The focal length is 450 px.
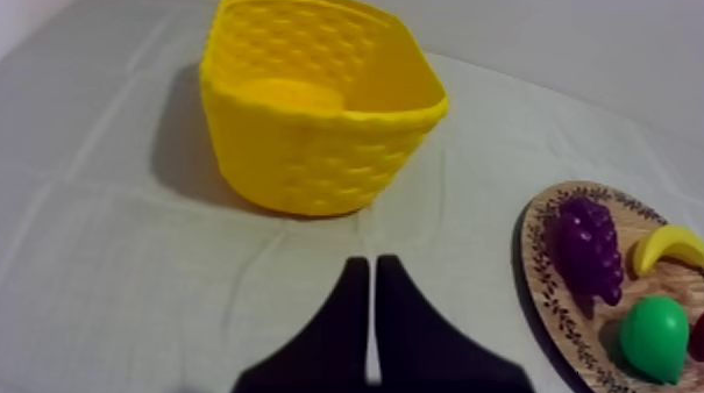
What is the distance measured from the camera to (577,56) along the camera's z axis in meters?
0.68

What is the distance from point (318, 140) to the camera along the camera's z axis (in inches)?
12.01

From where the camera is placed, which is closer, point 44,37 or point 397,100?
point 397,100

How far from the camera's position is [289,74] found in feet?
1.66

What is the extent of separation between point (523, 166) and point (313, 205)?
29.0 centimetres

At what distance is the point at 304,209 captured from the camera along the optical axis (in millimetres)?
368

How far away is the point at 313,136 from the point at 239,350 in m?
0.15

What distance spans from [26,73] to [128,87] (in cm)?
15.5

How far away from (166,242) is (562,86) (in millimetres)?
686

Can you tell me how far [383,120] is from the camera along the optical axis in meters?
0.30

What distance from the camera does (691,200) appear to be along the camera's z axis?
59.2cm

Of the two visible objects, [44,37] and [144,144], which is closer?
[144,144]

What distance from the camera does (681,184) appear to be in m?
0.62

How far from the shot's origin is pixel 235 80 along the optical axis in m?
0.47

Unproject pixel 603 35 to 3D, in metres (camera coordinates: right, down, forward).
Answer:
(0.430, -0.277, 0.650)

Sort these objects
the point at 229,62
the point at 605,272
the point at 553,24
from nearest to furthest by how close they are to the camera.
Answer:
the point at 605,272
the point at 229,62
the point at 553,24

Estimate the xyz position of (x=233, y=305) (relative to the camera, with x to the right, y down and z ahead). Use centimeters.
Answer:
(-8.4, 7.7, 30.6)

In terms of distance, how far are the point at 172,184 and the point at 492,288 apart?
29.4 centimetres

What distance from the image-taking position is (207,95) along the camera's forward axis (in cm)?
29.7

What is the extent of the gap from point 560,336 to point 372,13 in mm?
375

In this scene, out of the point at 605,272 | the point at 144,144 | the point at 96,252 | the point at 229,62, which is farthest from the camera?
the point at 229,62

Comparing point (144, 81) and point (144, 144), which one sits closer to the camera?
point (144, 144)

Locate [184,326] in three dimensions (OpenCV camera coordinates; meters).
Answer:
(-0.114, 0.088, 0.283)
